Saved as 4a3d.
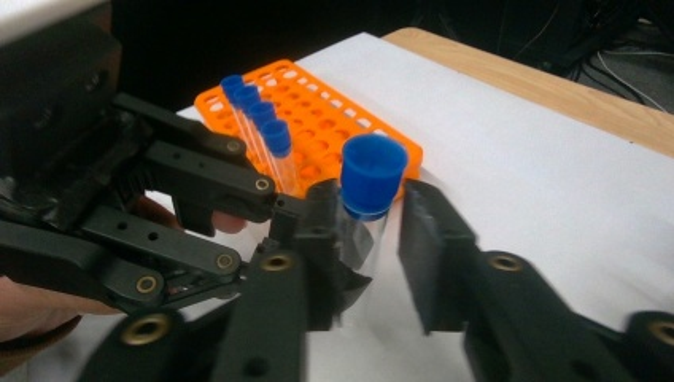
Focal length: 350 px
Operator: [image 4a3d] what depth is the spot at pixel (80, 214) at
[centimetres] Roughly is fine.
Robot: 11 cm.
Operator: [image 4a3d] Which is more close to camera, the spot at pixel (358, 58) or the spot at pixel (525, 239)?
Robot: The closer one is the spot at pixel (525, 239).
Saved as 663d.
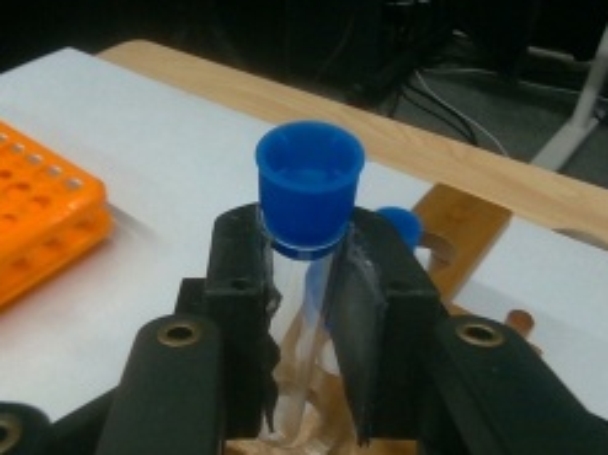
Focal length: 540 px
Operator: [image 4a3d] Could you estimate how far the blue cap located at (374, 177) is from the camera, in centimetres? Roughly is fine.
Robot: Looks like 7 cm.
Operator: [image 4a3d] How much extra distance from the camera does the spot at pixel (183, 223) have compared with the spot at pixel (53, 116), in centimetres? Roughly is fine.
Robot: 6 cm behind.
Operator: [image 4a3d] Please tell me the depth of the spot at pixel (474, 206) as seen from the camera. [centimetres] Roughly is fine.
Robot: Maybe 29 cm.
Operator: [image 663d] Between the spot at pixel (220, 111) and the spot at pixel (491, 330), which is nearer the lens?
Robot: Closer: the spot at pixel (491, 330)
